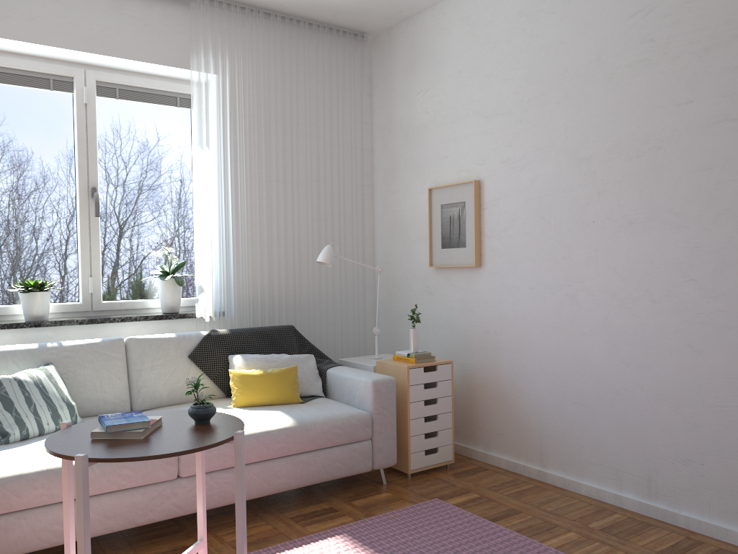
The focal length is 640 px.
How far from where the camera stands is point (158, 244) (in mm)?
4131

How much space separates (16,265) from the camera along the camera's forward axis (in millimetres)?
3667

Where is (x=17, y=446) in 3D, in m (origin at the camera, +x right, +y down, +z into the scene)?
(-1.49, 0.67, 2.71)

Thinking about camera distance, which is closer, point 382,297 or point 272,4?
point 272,4

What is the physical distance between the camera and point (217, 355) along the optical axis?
369cm

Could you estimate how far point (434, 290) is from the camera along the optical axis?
4267 millimetres

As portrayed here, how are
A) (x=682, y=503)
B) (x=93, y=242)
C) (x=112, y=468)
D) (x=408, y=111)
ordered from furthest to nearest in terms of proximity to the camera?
(x=408, y=111) > (x=93, y=242) > (x=682, y=503) > (x=112, y=468)

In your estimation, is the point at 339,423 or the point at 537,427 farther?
the point at 537,427

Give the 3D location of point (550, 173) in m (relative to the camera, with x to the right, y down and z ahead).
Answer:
(0.98, -0.62, 3.46)

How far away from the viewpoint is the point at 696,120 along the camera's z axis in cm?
280

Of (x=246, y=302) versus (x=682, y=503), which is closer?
(x=682, y=503)

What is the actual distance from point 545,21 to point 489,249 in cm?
129

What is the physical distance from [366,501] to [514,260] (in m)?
1.57

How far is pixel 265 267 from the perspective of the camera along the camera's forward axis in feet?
13.8

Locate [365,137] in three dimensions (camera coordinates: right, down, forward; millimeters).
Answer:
(-29, -1118, 4741)

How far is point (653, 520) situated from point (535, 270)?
4.51 feet

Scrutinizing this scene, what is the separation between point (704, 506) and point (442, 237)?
2.09 m

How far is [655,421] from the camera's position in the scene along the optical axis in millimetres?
3005

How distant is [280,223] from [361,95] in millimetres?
1140

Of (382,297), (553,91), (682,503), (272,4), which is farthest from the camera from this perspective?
(382,297)

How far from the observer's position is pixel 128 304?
13.1 ft

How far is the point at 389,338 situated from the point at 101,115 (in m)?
2.42

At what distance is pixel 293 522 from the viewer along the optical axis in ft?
9.93
